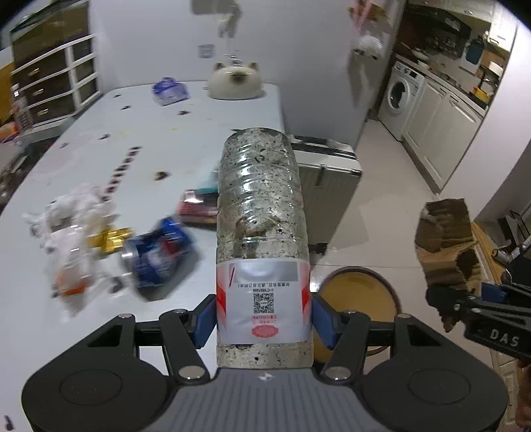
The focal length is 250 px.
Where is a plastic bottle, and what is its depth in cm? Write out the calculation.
Location: (261, 218)
Edge pixels: (217, 248), (307, 247)
Size in pixels = sqrt((307 - 217)^2 + (248 - 247)^2) = 90 px
Actual size: about 5.2 cm
Depth = focal length * actual size / size in pixels = 250 * 5.2 / 90 = 14.4 cm
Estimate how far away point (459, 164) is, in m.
1.406
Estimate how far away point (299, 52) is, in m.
0.697
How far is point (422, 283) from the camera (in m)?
1.250
